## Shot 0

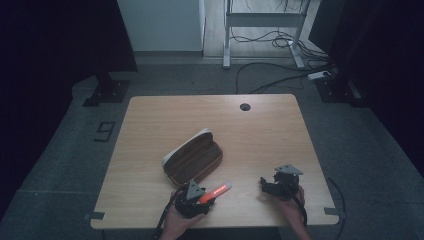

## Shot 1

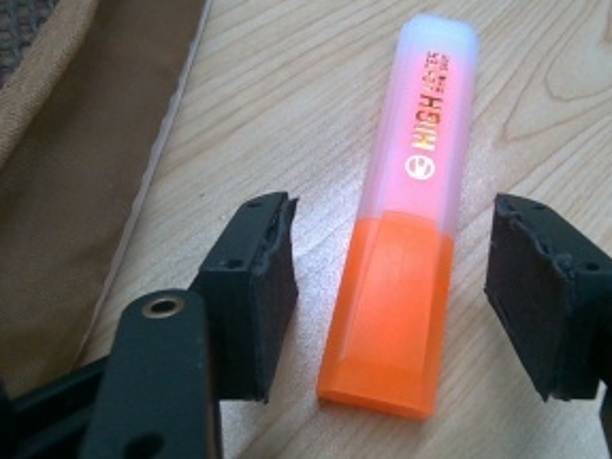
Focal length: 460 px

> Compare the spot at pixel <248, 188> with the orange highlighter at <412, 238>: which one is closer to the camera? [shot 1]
the orange highlighter at <412, 238>
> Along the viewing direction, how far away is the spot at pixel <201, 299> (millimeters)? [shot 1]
76 millimeters
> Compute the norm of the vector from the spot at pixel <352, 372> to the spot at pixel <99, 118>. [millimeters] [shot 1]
79 millimeters
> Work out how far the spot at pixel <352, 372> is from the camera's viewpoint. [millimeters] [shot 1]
90 millimeters
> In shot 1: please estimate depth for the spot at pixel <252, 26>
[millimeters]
162 millimeters
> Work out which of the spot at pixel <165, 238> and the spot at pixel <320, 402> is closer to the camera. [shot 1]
the spot at pixel <320, 402>
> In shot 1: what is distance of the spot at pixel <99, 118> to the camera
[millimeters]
110 millimeters
